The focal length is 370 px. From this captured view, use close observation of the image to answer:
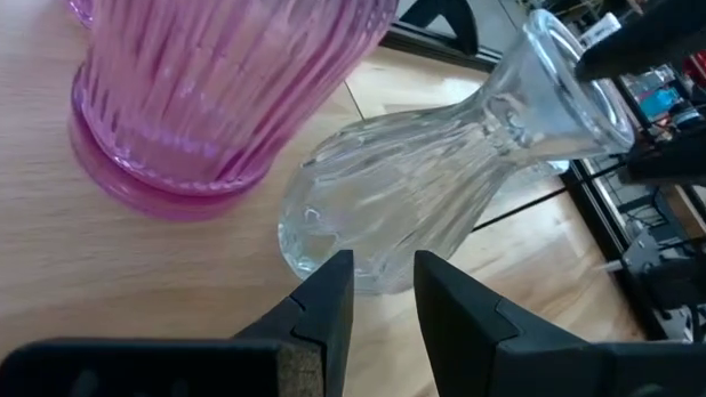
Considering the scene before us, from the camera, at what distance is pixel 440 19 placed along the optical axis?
46.8 cm

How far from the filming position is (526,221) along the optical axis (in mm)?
398

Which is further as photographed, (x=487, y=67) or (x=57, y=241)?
(x=487, y=67)

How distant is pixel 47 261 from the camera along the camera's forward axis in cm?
13.1

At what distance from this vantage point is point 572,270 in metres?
0.418

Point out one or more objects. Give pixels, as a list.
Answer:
- upright pink vase (206, 98)
- clear ribbed vase (422, 178)

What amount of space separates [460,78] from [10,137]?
1.430 feet

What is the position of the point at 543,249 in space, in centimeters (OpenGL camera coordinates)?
(20.4, -5.5, -39.4)

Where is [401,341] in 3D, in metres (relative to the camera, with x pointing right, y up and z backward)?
(0.029, -0.086, -0.222)

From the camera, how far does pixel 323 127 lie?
0.863 ft

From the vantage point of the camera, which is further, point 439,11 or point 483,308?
point 439,11

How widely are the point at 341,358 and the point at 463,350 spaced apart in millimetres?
25

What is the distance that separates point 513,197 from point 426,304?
0.350 metres

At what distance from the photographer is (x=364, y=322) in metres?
0.211

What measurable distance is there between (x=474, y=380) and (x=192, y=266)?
0.133 metres

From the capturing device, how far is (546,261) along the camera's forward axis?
1.271ft

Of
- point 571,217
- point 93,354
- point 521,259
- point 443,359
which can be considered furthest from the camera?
point 571,217

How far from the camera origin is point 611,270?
0.484m
